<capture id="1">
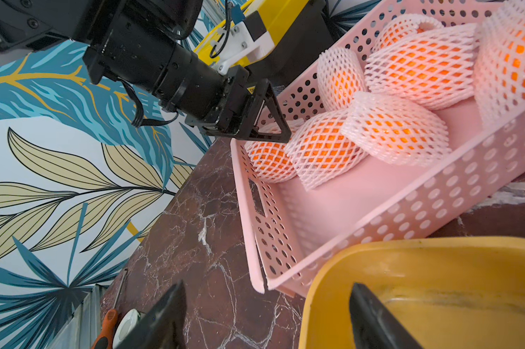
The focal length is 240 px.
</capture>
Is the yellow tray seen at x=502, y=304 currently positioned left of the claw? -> No.
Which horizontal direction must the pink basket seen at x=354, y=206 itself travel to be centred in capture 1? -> Left.
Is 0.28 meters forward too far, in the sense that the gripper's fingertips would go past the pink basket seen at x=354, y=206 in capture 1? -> Yes.
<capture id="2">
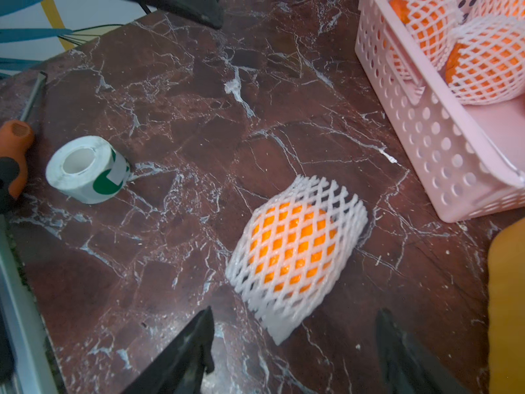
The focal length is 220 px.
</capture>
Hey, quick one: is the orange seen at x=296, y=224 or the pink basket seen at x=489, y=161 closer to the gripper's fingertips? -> The orange.
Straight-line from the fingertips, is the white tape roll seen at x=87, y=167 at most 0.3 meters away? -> Yes.
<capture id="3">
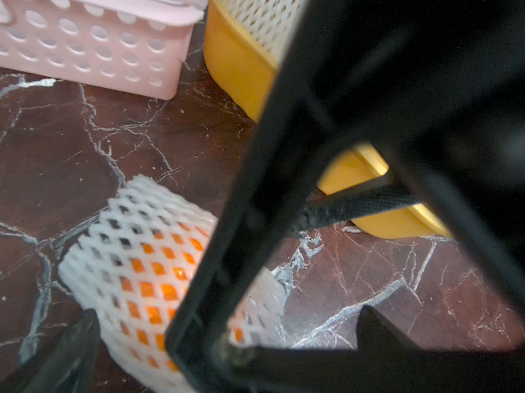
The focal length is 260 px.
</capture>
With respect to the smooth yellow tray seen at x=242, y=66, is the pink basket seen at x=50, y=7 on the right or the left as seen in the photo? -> Left.
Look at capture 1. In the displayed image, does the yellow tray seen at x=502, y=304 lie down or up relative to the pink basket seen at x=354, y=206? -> Down.
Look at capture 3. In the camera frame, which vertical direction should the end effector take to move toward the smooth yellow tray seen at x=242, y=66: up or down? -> Up.
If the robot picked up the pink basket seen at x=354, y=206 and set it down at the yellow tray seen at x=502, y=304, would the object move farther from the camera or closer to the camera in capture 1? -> Closer.
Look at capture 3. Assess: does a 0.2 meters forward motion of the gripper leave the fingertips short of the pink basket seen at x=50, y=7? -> No.
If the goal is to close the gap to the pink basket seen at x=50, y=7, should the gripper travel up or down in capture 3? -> Up.
